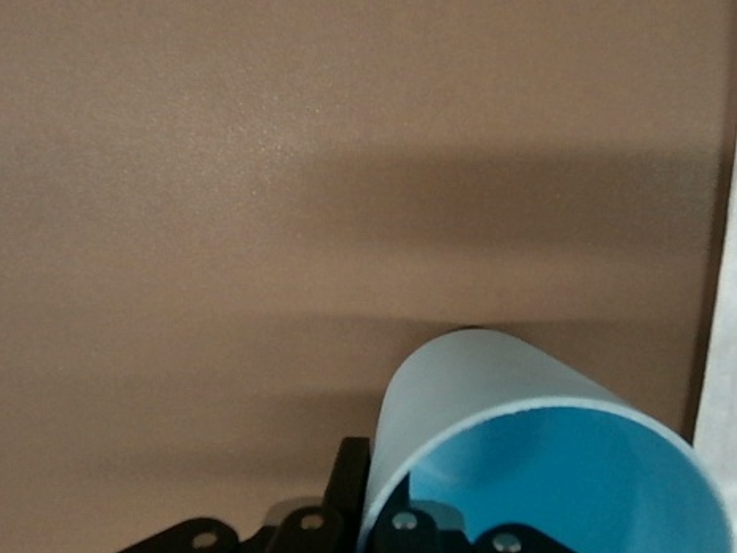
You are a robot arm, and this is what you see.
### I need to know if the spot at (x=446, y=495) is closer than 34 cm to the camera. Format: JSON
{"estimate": true}

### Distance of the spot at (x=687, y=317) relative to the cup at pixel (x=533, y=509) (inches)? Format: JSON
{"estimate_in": 3.0}

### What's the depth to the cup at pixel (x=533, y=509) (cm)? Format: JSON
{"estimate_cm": 18.9}

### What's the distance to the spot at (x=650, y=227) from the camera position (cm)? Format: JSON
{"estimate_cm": 18.4}

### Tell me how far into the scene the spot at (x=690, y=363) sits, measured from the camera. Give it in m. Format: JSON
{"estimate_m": 0.190}

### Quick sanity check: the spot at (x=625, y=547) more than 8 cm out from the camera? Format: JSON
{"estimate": true}

